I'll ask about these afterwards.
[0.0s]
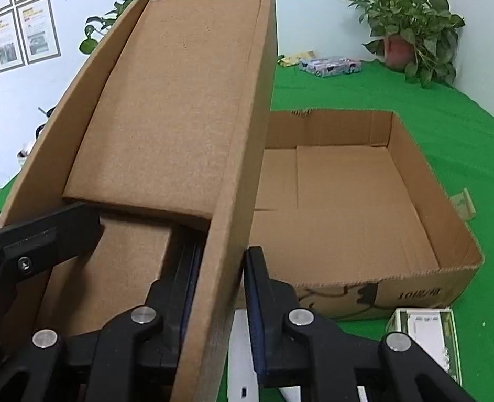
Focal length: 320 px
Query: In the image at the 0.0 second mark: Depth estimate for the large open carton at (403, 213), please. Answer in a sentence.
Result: The large open carton at (403, 213) has a depth from the camera of 0.389 m.
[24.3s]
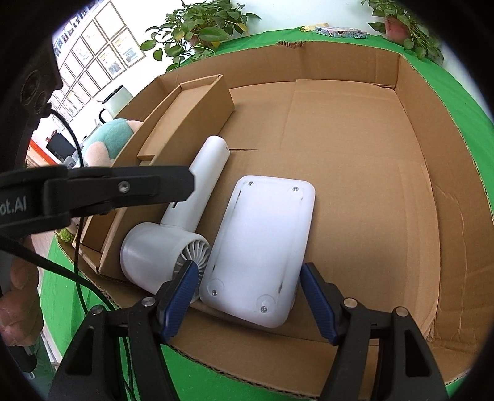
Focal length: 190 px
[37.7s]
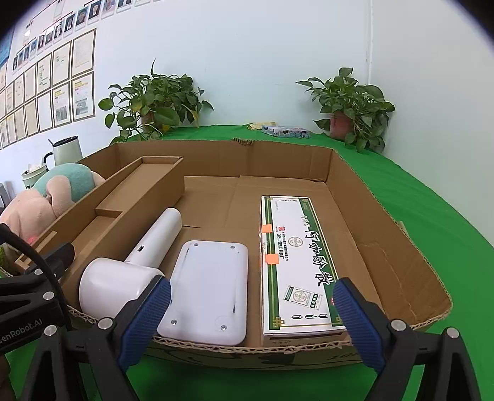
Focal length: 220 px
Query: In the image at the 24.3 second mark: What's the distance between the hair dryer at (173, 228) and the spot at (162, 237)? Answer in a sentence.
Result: As the crow flies, the hair dryer at (173, 228) to the spot at (162, 237) is 0.015 m.
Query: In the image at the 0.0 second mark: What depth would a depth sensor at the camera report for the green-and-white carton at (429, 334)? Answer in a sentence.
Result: The estimated depth of the green-and-white carton at (429, 334) from the camera is 0.222 m.
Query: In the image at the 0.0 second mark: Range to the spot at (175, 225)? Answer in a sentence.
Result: Measured from the camera, the spot at (175, 225) is 0.109 m away.
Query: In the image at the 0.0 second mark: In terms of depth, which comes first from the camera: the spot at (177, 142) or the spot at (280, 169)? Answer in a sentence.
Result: Of the spot at (177, 142) and the spot at (280, 169), nearest the camera position is the spot at (177, 142).
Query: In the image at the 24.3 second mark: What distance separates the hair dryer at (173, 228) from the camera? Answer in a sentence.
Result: The estimated depth of the hair dryer at (173, 228) from the camera is 0.132 m.
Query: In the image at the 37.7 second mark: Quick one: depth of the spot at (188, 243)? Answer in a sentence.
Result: In camera coordinates, the spot at (188, 243) has a depth of 0.215 m.
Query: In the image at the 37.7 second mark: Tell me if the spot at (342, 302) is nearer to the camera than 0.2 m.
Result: yes
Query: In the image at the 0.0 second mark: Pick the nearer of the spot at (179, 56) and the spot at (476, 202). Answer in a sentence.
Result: Out of the spot at (179, 56) and the spot at (476, 202), closest to the camera is the spot at (179, 56).
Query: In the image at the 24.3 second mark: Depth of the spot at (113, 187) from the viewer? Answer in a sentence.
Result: The image puts the spot at (113, 187) at a depth of 0.063 m.
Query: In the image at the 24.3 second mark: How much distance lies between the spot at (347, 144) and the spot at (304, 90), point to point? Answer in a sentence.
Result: The vector from the spot at (347, 144) to the spot at (304, 90) has a length of 0.128 m.
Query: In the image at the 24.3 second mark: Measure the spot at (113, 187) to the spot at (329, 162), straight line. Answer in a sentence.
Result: Measured point to point, the spot at (113, 187) and the spot at (329, 162) are 0.174 m apart.
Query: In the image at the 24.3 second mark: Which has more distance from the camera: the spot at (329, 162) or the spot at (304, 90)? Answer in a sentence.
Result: When the spot at (304, 90) and the spot at (329, 162) are compared by camera distance, the farther is the spot at (304, 90).
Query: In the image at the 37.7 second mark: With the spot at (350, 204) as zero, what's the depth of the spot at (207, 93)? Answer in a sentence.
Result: The spot at (207, 93) is farther from the camera than the spot at (350, 204) by 0.751 m.
